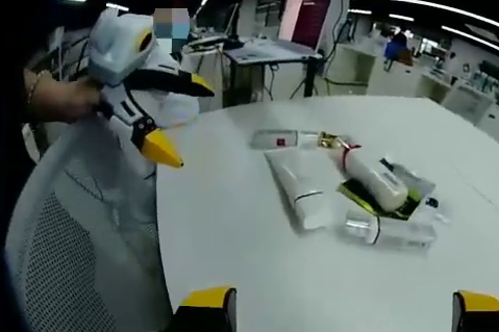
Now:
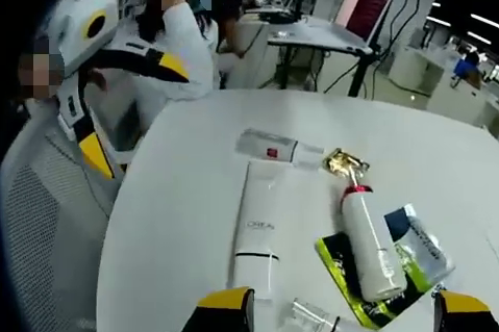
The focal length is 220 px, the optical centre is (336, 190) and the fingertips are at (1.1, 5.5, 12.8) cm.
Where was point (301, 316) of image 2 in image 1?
[354, 226]
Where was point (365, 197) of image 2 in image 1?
[360, 150]
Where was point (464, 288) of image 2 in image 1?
[451, 207]
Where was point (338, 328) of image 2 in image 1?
[381, 227]
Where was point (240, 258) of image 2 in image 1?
[300, 201]
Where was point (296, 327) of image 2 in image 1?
[353, 234]
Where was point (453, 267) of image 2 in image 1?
[434, 186]
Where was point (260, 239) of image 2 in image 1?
[309, 185]
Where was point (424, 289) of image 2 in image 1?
[419, 199]
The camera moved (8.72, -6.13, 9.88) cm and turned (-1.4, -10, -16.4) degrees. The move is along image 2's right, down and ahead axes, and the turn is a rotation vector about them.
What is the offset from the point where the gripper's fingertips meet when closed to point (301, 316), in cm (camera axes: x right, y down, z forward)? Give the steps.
Match in image 1: (354, 226)
Lens distortion: too large to triangulate
Estimated depth ~ 16.3 cm
Right of the camera ~ -2.9 cm
Down from the camera ~ 10.7 cm
Offset = (right, down, depth) - fingertips = (-2.9, 10.7, 16.3) - (1.1, 5.5, 12.8) = (-4.0, 5.2, 3.5) cm
Would the fingertips close on that exact spot? no
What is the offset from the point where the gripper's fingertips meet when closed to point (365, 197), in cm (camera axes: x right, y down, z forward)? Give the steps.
Match in image 1: (360, 150)
Lens distortion: small
With the camera's turn undone = (360, 150) rotated by (1.4, 10, 16.4) degrees = (411, 157)
Shift in x = 411 - 365 = 46 px
Pixels from centre = 411 - 336 = 75 px
Depth = (focal length * move right - pixels from centre * move ahead) / shift = (220 * 8.72 - 75 * 9.88) / 46 = (1918.4 - 741) / 46 = 1177.4 / 46 = 25.6 cm
Right of the camera = (x - centre x) * depth / focal length = (365 - 336) * 25.6 / 220 = 3.4 cm
Down from the camera = (y - centre y) * depth / focal length = (197 - 190) * 25.6 / 220 = 0.8 cm
Offset = (right, down, depth) - fingertips = (3.4, 0.8, 25.6) - (1.1, 5.5, 12.8) = (2.3, -4.7, 12.8) cm
Would the fingertips close on that exact spot? no
